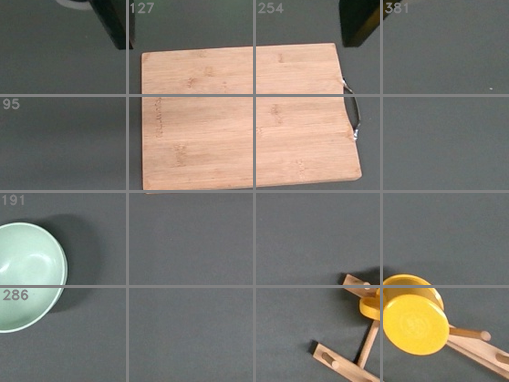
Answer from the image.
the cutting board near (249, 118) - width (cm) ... 32.7
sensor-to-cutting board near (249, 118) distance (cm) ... 55.8
